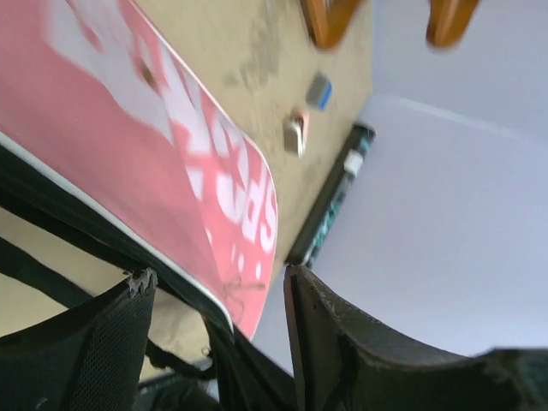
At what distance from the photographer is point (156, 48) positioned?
0.779ft

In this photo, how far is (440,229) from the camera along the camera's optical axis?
87.5cm

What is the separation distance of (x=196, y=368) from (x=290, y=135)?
0.437 metres

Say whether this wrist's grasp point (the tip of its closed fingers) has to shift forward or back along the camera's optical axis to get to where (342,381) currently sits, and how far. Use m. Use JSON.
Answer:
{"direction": "back", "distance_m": 0.072}

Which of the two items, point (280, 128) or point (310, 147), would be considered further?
point (310, 147)

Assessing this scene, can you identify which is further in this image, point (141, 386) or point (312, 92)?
point (312, 92)

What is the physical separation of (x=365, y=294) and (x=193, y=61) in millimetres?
714

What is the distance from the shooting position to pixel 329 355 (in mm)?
86

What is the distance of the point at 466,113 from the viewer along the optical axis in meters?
0.890

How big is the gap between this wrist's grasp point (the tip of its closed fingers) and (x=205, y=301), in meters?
0.079

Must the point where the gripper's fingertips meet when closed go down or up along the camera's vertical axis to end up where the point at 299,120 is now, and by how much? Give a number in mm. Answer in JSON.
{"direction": "up", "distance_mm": 151}

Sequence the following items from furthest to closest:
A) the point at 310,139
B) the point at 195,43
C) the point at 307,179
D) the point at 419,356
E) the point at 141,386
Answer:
the point at 307,179 > the point at 310,139 > the point at 141,386 > the point at 195,43 > the point at 419,356

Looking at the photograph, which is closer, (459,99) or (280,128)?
(280,128)

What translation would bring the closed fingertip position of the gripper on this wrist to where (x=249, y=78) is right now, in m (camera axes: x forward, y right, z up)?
(0.256, -0.009, 0.166)

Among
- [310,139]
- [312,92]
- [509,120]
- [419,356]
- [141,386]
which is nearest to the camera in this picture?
[419,356]

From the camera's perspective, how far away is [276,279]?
89.4 centimetres

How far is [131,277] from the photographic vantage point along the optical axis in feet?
0.398

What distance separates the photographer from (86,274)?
11.84 inches

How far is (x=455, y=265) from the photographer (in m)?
0.849

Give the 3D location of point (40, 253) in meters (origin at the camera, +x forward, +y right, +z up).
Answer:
(0.248, -0.166, -0.034)

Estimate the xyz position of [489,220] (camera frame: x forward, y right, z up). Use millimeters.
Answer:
(857, 481, -34)

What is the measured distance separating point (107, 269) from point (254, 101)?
9.77 inches

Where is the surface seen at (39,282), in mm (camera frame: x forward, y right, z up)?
(260, -175, -58)

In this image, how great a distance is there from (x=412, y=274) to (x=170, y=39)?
0.763m

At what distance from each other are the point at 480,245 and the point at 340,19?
2.022 ft

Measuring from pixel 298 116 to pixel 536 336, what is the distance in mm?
687

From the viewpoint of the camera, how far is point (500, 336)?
799 millimetres
